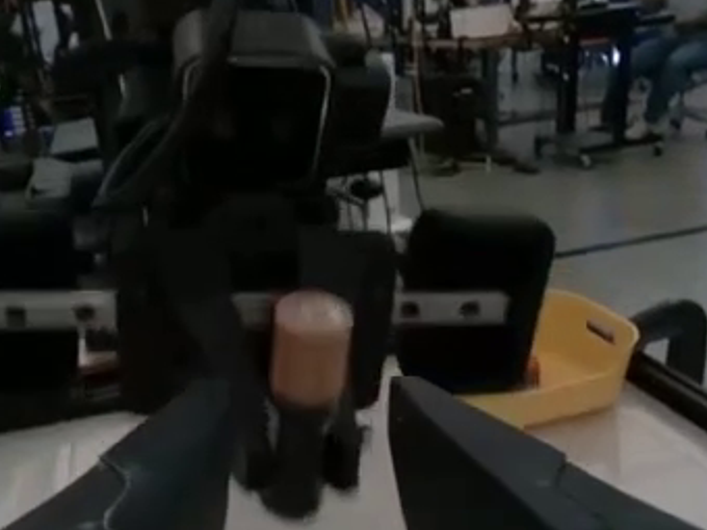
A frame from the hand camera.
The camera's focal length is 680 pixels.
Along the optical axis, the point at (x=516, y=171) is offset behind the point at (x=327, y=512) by 4.20 m.
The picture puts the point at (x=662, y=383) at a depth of 0.56 m.
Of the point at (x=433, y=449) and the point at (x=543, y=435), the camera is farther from the point at (x=543, y=435).
